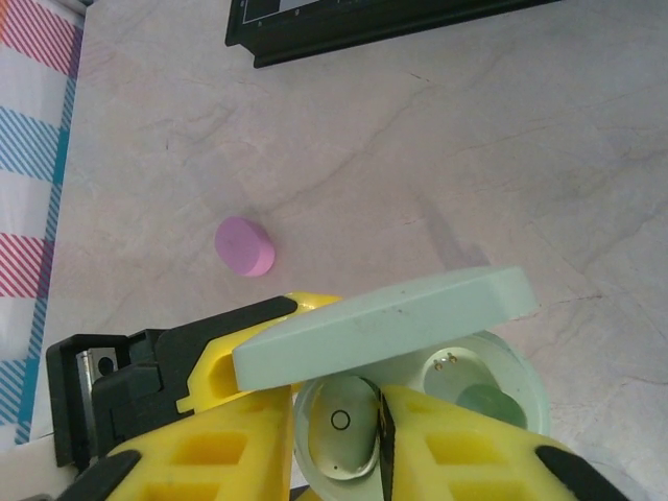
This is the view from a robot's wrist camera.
Which edge of the image, right or left, should be trimmed inward to remove the whitish bud at (341, 438) while keeping the green bud at (485, 403)? Answer: left
If a pointer landed on the whitish bud at (341, 438) when it was meant for the green bud at (485, 403), which direction would correct it, right or left? Answer: right
